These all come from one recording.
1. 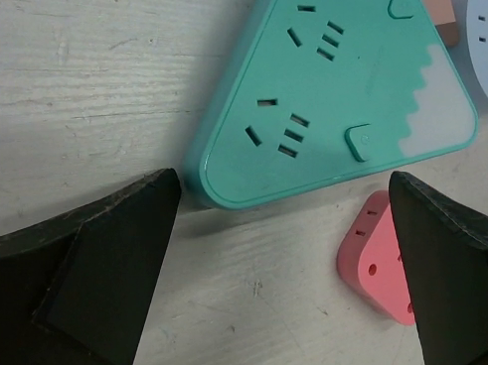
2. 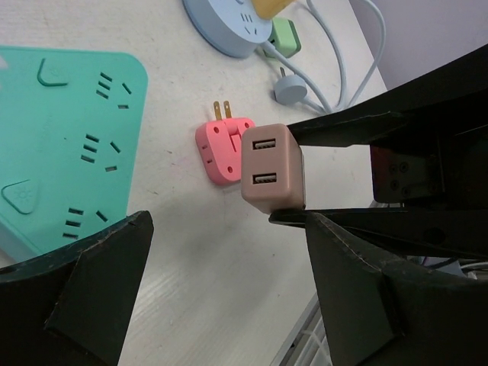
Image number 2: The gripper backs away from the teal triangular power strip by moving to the right.
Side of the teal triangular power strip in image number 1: right.
